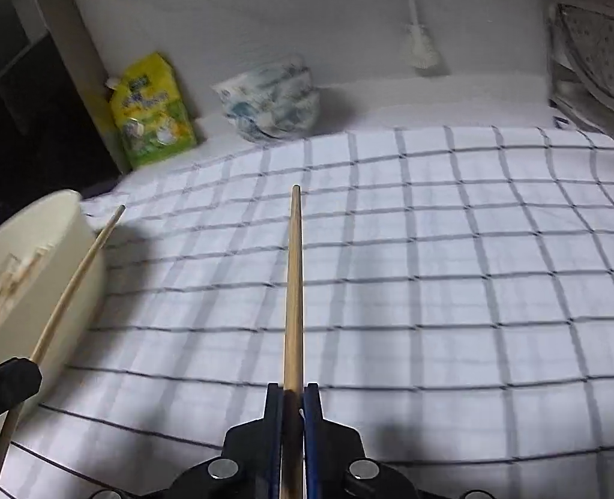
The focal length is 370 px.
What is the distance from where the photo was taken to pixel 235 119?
41.1 cm

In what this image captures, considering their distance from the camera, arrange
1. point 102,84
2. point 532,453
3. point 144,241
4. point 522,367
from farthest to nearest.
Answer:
point 102,84
point 144,241
point 522,367
point 532,453

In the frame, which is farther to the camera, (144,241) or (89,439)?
(144,241)

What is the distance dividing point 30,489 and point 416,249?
315mm

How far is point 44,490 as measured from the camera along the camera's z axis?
0.152m

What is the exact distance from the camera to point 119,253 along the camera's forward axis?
13.91 inches

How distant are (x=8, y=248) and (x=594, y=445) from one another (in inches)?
22.87

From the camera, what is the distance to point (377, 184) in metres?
0.323

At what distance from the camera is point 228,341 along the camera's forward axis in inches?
8.72

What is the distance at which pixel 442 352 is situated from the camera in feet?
0.591

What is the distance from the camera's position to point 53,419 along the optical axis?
199mm

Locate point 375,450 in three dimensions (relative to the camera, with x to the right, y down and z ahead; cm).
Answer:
(3.2, 9.0, 14.8)

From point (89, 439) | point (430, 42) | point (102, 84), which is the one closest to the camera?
point (89, 439)

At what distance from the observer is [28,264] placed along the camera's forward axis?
0.360 metres

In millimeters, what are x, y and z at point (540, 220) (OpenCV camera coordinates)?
(176, -29, 240)

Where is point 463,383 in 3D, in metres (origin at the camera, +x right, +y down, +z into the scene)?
(0.079, 0.064, 0.163)

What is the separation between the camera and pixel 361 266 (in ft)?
0.808

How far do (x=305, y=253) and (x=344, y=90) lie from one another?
32.3 cm

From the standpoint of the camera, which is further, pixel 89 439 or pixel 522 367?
pixel 89 439

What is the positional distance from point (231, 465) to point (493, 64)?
1.802 ft

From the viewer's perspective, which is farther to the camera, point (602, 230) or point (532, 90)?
point (532, 90)

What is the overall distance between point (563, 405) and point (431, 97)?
441 millimetres
